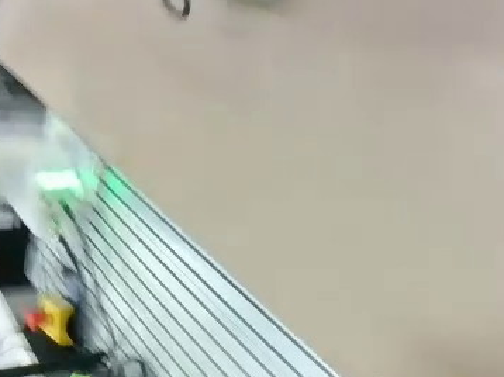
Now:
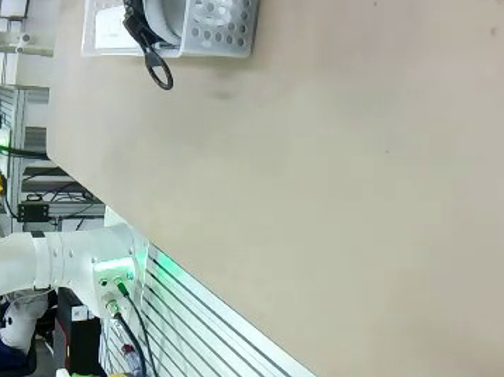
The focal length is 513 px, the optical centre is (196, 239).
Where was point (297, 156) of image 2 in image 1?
[319, 118]
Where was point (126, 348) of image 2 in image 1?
[66, 271]
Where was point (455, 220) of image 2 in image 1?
[491, 225]
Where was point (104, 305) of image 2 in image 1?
[47, 225]
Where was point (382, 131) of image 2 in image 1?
[426, 116]
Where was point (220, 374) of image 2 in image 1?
[170, 311]
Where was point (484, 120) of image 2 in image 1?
out of view
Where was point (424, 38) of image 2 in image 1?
[496, 37]
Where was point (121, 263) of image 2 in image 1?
[68, 181]
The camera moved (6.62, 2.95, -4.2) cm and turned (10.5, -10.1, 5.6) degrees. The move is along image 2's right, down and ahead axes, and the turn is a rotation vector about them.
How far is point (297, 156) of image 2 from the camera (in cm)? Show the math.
Match in image 1: (319, 118)
Lens distortion: too large to triangulate
Estimated depth: about 38.5 cm
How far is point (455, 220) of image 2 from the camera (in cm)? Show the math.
Match in image 1: (491, 225)
Lens distortion: too large to triangulate
Estimated depth: about 27.2 cm
